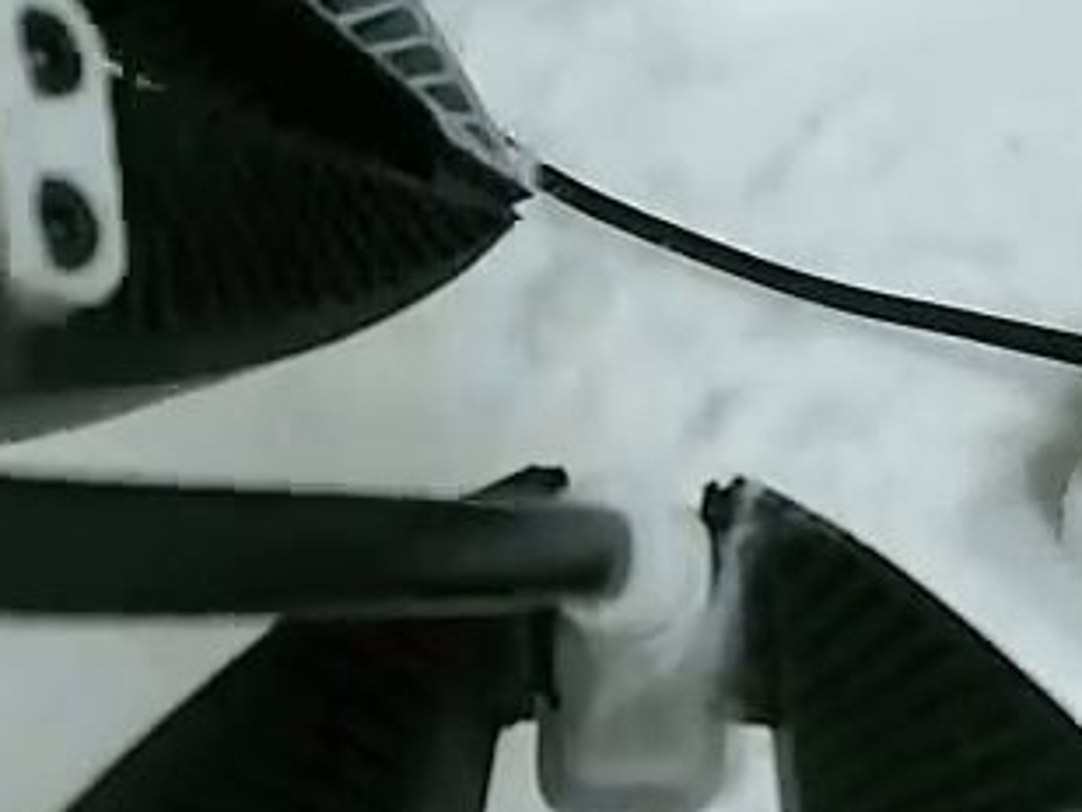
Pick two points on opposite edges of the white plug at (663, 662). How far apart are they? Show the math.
Actual size: about 1.3 cm
Opposite edges: (552, 659), (727, 664)
Apparent size = sqrt((727 - 552)^2 + (664 - 659)^2) = 175 px
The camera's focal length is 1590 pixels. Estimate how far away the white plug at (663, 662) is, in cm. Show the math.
Depth = focal length * actual size / apparent size = 1590 * 1.3 / 175 = 11.8 cm
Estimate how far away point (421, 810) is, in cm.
9.4
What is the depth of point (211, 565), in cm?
7.6
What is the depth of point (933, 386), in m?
0.276
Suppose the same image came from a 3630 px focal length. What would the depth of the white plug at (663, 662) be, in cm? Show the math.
Depth = focal length * actual size / apparent size = 3630 * 1.3 / 175 = 27.0 cm
